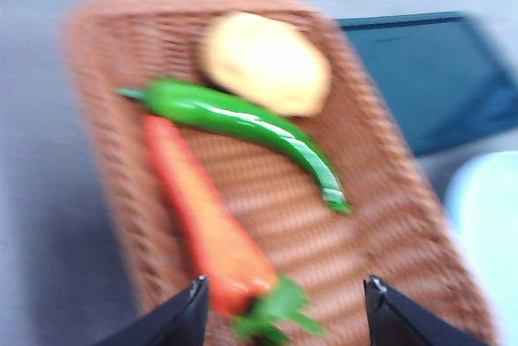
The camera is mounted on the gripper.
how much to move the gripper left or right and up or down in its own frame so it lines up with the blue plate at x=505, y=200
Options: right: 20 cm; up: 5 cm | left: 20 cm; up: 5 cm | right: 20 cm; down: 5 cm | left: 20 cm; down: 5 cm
right: 20 cm; down: 5 cm

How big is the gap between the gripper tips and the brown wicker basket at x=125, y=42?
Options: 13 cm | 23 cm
23 cm

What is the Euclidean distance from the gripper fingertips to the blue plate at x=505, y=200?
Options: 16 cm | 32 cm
32 cm

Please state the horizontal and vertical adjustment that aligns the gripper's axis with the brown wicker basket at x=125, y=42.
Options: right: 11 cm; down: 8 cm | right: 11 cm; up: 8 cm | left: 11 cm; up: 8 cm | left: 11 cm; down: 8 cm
left: 11 cm; up: 8 cm

